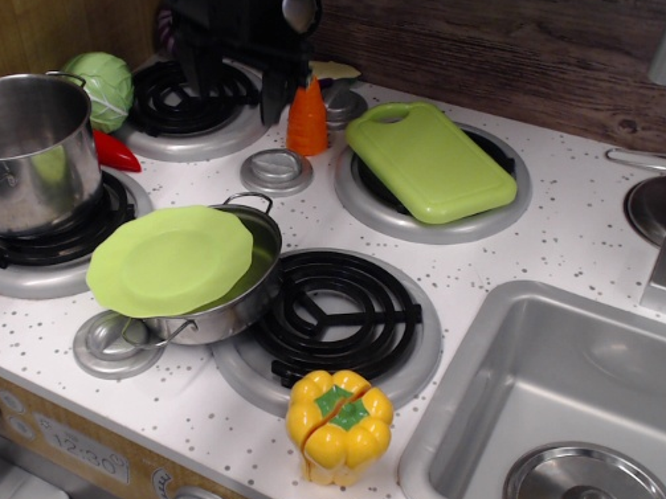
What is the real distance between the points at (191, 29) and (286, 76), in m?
0.07
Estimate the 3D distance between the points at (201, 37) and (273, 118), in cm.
6.7
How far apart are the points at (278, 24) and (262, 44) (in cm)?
1.9
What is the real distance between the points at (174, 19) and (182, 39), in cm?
1.7
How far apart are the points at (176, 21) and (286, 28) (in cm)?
7.5
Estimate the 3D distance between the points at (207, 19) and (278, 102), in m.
0.07
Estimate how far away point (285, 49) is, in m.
0.48
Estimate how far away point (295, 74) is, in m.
0.49
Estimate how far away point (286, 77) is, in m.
0.49
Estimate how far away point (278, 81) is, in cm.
48.7
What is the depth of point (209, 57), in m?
0.54
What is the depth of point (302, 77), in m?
0.49
